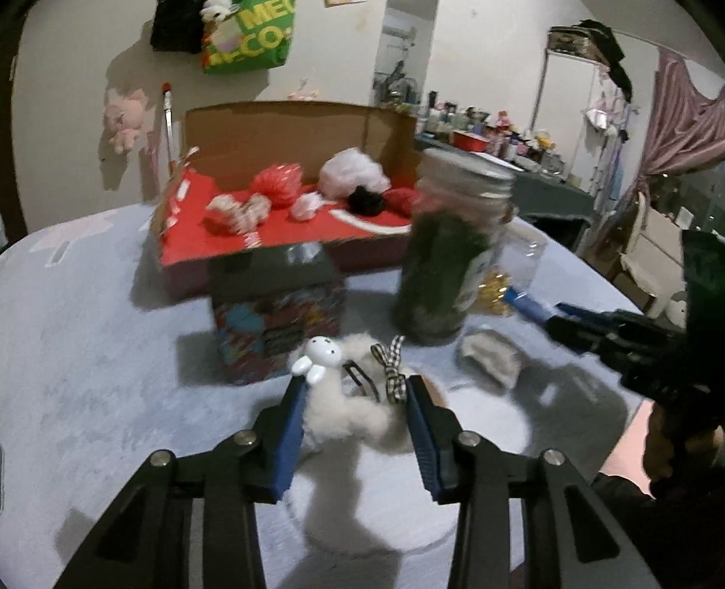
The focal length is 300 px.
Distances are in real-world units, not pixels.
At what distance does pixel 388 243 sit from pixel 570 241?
1857 millimetres

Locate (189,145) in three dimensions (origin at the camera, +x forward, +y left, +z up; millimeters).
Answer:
(324, 240, 212)

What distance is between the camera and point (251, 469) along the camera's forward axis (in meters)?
0.064

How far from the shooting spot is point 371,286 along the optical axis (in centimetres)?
25.1

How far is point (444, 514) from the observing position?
111 millimetres

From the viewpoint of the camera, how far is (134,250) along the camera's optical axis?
0.244 meters

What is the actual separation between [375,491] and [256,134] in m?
0.438

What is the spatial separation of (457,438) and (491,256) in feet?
0.432

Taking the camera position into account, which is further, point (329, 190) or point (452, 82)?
point (452, 82)

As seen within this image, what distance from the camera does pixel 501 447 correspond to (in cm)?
14.4

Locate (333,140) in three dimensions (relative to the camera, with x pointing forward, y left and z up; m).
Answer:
(0.419, 0.044, 0.244)

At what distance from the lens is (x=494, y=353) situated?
0.626 feet

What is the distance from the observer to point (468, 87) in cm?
129.9

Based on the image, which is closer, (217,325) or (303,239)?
(217,325)

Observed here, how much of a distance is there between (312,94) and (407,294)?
122.2 centimetres

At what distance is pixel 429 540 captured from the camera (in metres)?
0.100

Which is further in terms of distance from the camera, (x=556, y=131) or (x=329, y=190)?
(x=556, y=131)

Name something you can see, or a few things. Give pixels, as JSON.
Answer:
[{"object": "grey tablecloth", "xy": [91, 360]}]
